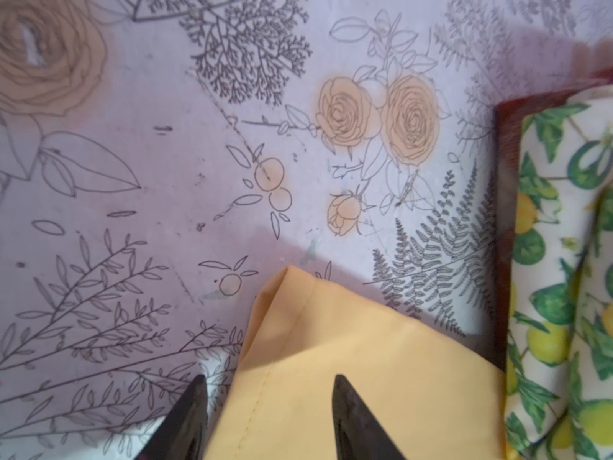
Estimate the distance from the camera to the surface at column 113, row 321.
7.5 cm.
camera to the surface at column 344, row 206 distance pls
12.0 cm.
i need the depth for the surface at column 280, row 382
10.4 cm.
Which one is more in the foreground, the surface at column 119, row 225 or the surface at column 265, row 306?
The surface at column 119, row 225.
